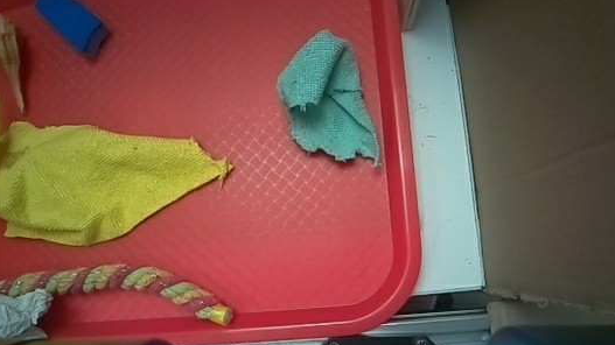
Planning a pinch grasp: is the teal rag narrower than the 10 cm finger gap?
yes
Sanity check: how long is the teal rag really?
~8.4 cm
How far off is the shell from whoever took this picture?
~27.1 cm
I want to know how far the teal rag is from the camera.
~27.4 cm
